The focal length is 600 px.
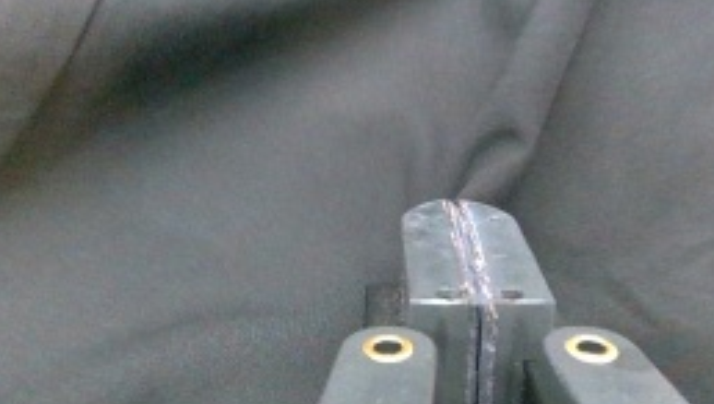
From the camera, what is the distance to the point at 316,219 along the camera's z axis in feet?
0.45

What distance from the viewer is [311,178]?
0.14 meters

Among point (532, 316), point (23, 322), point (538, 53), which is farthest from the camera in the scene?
point (538, 53)

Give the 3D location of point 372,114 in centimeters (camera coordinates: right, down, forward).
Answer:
(0.4, -2.2, 15.3)

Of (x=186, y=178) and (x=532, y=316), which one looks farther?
(x=186, y=178)

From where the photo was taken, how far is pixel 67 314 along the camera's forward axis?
12.3 centimetres

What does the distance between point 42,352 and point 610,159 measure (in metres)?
0.13

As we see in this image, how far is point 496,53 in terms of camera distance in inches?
6.46

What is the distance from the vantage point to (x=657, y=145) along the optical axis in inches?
5.62

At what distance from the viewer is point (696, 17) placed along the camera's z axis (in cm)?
16.4

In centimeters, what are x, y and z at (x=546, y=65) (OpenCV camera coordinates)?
(5.1, -3.7, 15.8)

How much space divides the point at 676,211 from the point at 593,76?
46 mm

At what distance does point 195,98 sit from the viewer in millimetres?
165

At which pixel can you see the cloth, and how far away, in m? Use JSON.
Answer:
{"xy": [231, 159], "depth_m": 0.151}

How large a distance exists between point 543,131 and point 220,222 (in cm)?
8.3

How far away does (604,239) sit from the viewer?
132mm

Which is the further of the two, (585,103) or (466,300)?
(585,103)
